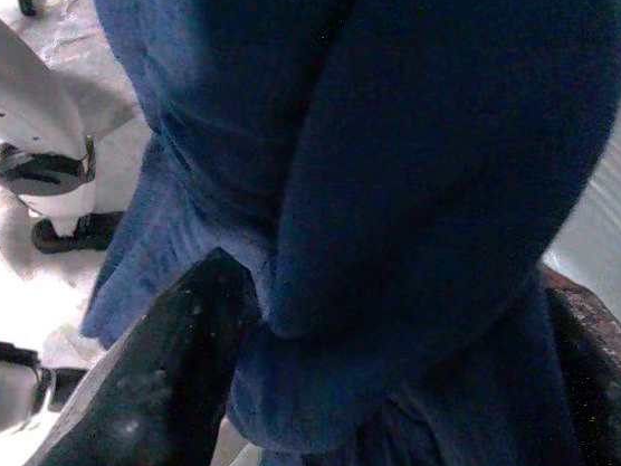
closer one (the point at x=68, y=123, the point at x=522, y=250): the point at x=522, y=250
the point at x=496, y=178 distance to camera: 6 cm
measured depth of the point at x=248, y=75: 6 cm
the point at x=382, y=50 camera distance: 6 cm
